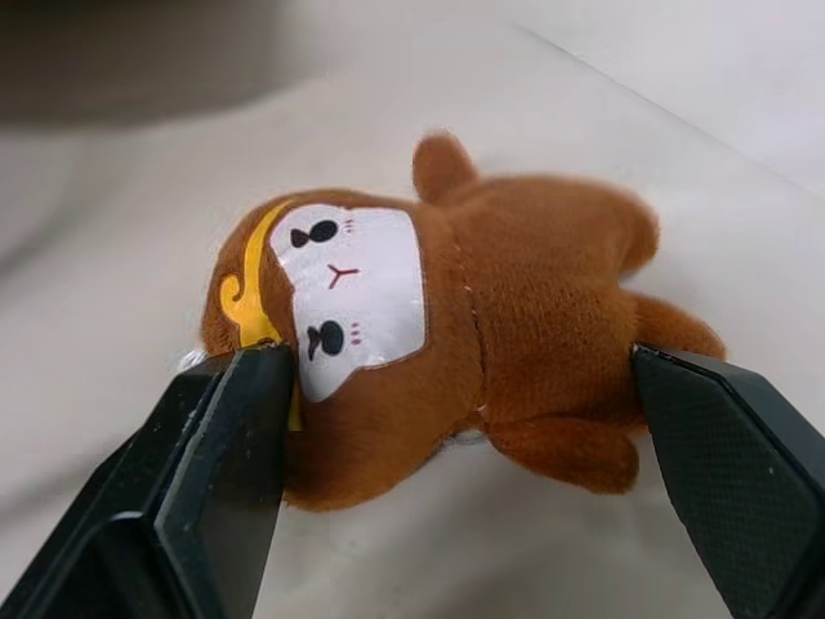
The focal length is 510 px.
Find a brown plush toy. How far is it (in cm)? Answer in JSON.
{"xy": [489, 323], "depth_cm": 9.2}
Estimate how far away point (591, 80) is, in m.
0.176
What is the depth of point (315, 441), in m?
0.091
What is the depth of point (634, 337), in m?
0.102
